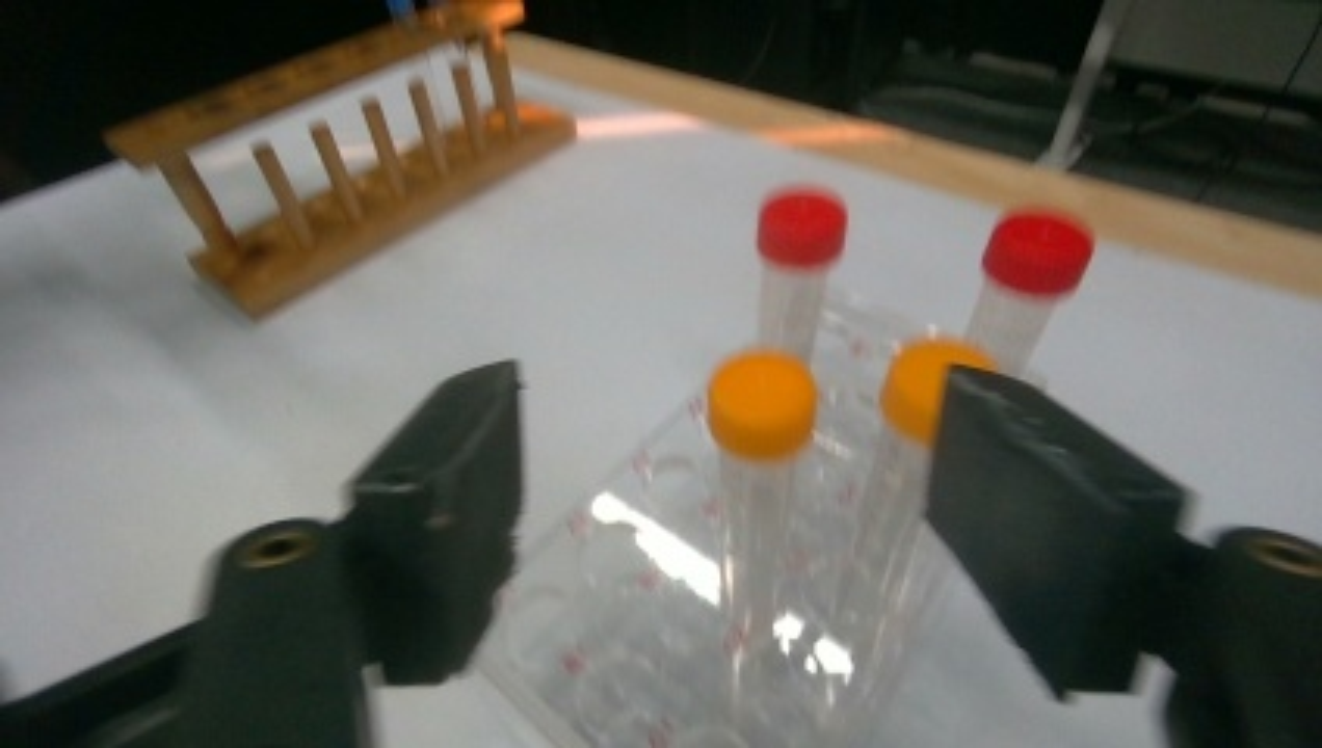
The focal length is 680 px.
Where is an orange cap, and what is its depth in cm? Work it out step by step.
Location: (759, 391)
Edge pixels: (762, 350), (762, 459)
Span in the image = 459 − 350 = 109 px
Actual span ≈ 2.1 cm
Distance from the camera = focal length × actual span ÷ span in the image = 680 × 2.1 ÷ 109 = 13.1 cm
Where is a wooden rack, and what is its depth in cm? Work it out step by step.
Location: (269, 260)
Edge pixels: (191, 220), (509, 75)
Span in the image = √((509 − 191)² + (220 − 75)²) = 349 px
Actual span ≈ 19.2 cm
Distance from the camera = focal length × actual span ÷ span in the image = 680 × 19.2 ÷ 349 = 37.4 cm
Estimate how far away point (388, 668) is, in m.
0.07
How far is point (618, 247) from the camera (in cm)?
37.2
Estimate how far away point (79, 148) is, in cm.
85.3
